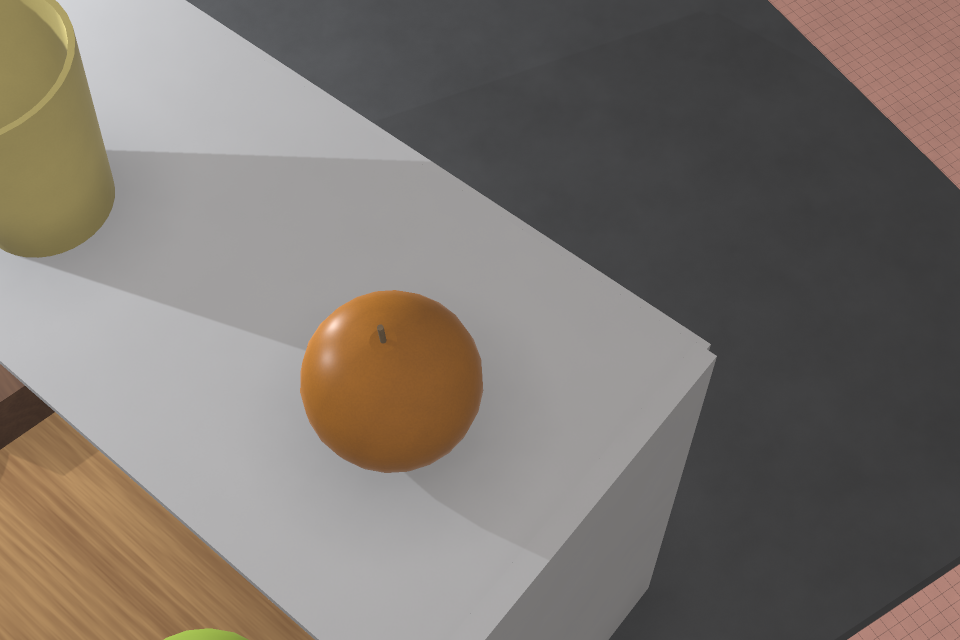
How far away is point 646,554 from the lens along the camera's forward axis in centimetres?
69.8

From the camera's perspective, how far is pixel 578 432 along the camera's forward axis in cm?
49.7

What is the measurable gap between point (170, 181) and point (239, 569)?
0.658 feet

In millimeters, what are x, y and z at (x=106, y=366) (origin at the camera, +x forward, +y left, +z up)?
(521, 165, -21)

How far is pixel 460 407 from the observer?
0.452 m

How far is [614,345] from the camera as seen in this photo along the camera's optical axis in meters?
0.517

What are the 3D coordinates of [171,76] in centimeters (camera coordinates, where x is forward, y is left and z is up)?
(60.3, 15.8, 12.5)

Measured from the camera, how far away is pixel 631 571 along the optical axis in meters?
0.687

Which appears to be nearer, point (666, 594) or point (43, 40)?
point (43, 40)

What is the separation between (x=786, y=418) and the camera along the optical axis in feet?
2.836

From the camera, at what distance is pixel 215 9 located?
1.089 meters

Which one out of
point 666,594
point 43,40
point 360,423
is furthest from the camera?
point 666,594

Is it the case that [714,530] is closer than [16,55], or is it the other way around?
[16,55]

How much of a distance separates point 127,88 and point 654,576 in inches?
18.46

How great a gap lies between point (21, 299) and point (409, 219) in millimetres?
181

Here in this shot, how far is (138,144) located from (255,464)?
0.187 meters

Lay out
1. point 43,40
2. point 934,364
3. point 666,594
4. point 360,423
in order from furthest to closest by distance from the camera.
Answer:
point 934,364, point 666,594, point 43,40, point 360,423

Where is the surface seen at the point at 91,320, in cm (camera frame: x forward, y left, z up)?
(53.3, 17.6, 0.0)

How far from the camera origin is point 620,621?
0.785 meters

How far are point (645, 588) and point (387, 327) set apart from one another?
41.6 centimetres

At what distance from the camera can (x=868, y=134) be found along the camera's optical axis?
0.990 metres

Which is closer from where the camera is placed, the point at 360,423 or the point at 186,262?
the point at 360,423

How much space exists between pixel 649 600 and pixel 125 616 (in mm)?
352
